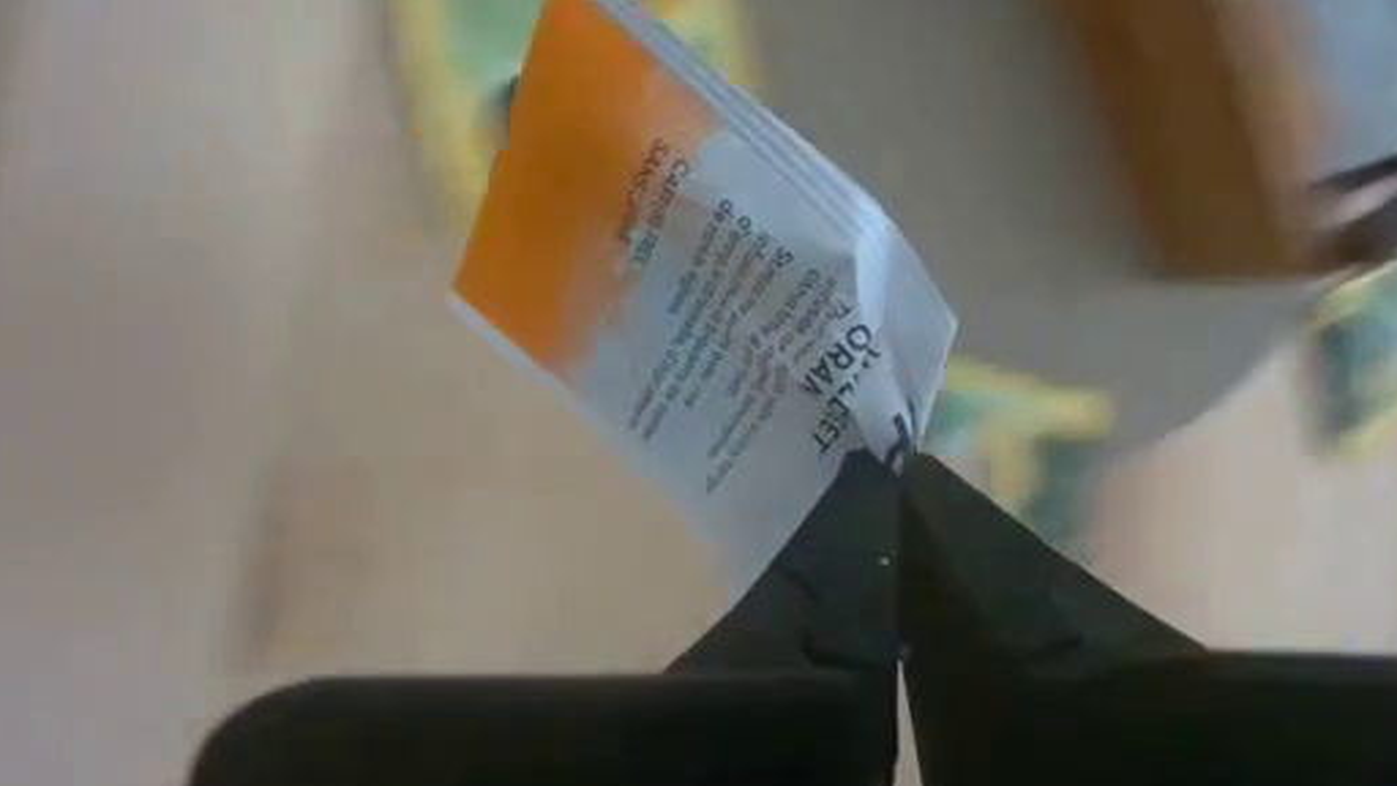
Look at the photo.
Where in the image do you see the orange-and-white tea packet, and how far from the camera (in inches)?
(680, 255), 4.0 inches

